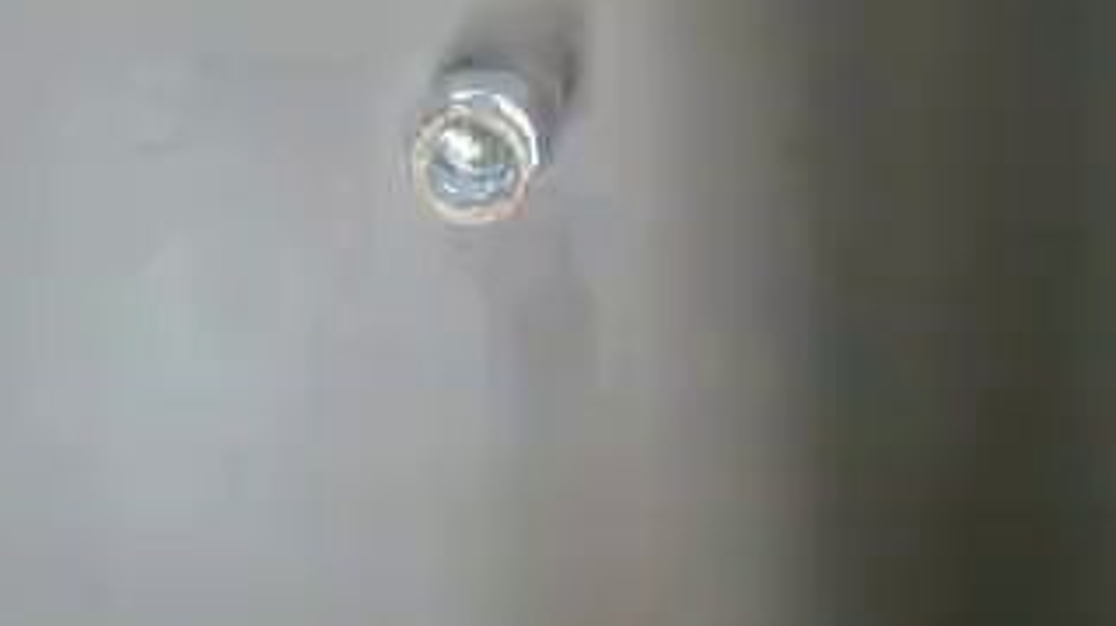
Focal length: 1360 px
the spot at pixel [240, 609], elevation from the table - 0.0 inches
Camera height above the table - 22.6 inches
